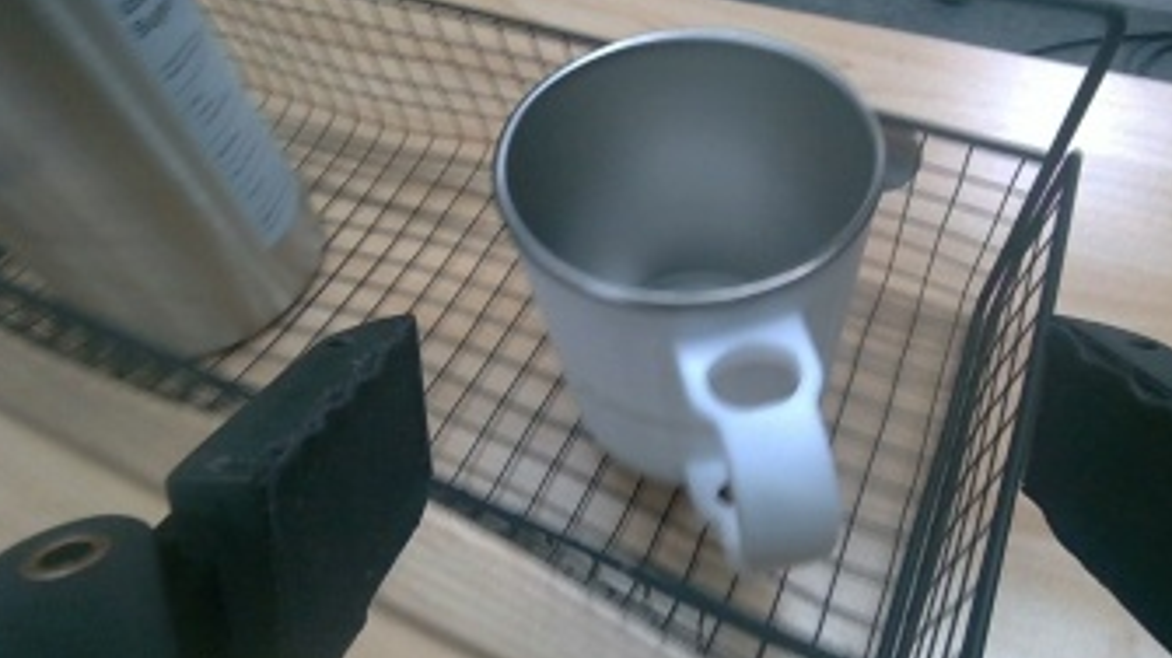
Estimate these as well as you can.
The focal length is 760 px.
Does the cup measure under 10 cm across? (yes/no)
Yes.
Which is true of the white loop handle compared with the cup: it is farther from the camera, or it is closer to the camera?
Closer.
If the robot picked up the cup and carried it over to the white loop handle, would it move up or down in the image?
Down.
